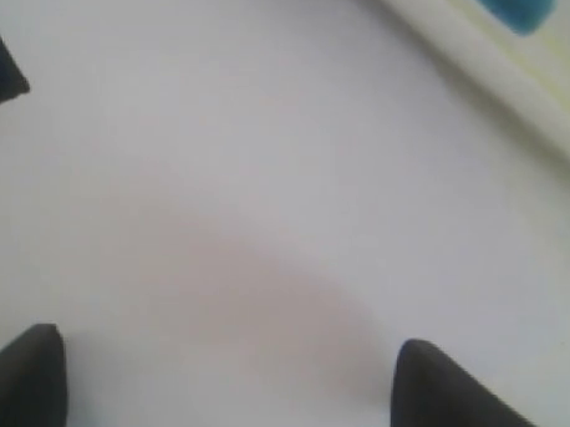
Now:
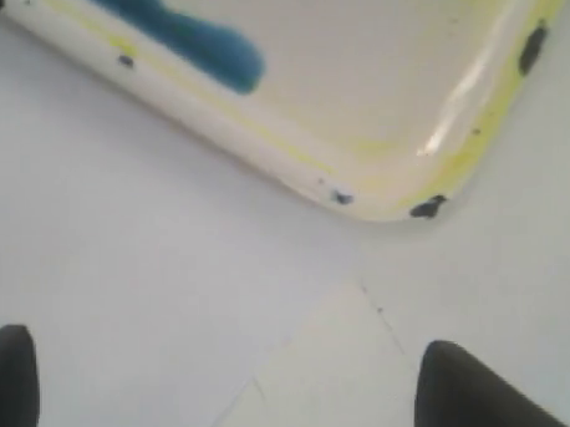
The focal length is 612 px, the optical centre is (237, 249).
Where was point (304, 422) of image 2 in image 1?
out of view
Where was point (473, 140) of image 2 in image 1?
out of view
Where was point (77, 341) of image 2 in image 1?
[256, 265]
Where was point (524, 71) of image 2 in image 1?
out of view
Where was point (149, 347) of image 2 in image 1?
[337, 295]
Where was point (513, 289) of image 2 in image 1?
out of view
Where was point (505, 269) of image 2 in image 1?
out of view
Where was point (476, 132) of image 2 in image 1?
out of view
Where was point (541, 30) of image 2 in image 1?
out of view
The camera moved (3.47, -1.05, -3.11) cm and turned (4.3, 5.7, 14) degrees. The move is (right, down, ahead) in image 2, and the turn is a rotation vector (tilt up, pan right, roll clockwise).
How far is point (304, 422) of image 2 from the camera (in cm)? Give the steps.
Same point in image 1: out of view, so can't triangulate
Estimated depth: about 17.0 cm
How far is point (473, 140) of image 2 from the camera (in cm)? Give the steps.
Same point in image 1: out of view, so can't triangulate
Estimated depth: about 18.2 cm
